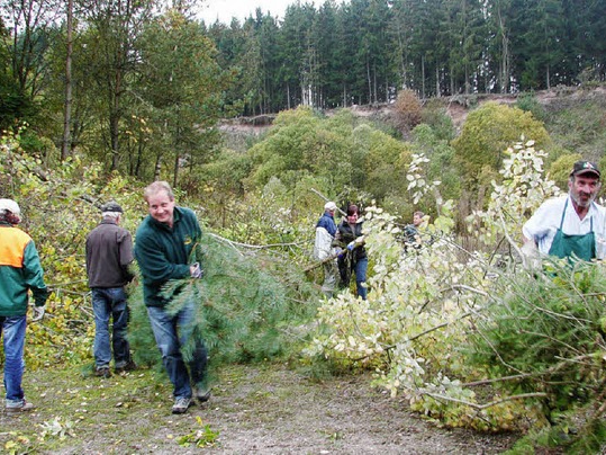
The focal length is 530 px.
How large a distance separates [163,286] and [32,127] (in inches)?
486

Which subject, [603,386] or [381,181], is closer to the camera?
[603,386]

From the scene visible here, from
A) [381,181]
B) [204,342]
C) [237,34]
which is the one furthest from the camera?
[237,34]

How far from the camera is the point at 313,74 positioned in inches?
2608

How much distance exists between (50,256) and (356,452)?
5761mm

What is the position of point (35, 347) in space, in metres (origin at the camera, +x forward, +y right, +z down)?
(6.53, -3.24, 1.45)

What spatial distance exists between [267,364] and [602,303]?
3.66m

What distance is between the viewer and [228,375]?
522 centimetres

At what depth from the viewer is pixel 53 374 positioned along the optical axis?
18.8ft

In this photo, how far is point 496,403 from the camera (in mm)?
2908

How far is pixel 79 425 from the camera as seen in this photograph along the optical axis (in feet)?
13.3

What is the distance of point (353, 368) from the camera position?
503cm

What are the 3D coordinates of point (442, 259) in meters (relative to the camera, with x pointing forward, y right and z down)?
(4.21, 1.11, 0.25)

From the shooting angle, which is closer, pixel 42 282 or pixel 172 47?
pixel 42 282

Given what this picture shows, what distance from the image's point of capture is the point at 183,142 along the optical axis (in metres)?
17.3

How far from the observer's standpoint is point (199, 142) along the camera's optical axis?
694 inches

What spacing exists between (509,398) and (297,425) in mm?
1609

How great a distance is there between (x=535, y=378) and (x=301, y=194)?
1466 centimetres

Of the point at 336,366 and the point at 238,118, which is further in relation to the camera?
the point at 238,118

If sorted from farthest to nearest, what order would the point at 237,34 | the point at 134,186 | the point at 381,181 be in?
the point at 237,34
the point at 381,181
the point at 134,186

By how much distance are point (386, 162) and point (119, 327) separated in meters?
34.2

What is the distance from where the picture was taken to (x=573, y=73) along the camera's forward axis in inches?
2364

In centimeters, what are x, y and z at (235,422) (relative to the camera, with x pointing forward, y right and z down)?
(389, -49, 142)
